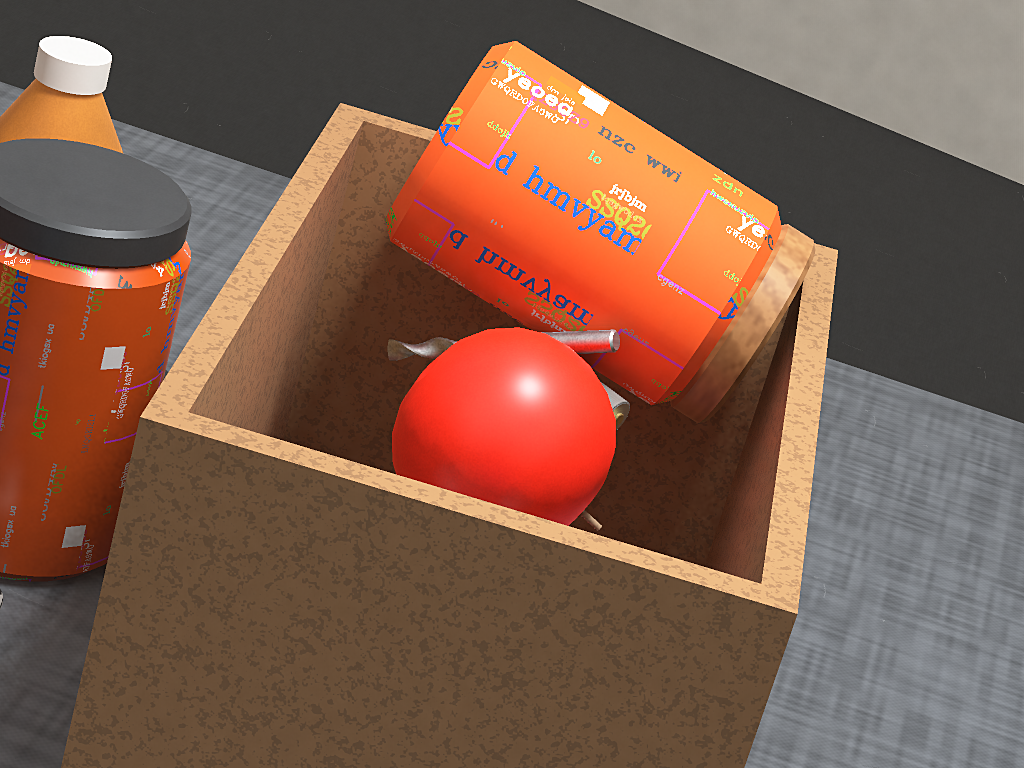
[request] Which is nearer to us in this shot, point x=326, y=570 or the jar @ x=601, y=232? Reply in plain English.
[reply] Point x=326, y=570 sits closer.
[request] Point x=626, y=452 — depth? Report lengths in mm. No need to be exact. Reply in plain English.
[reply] 1148 mm or so.
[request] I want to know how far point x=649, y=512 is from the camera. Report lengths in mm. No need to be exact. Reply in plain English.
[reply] Somewhere near 1157 mm.
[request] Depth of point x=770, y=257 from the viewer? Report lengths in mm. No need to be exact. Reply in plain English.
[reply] I'd say 1037 mm.
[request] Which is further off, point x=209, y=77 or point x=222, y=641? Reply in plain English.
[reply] That would be point x=209, y=77.
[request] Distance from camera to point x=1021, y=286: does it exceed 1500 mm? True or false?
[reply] true
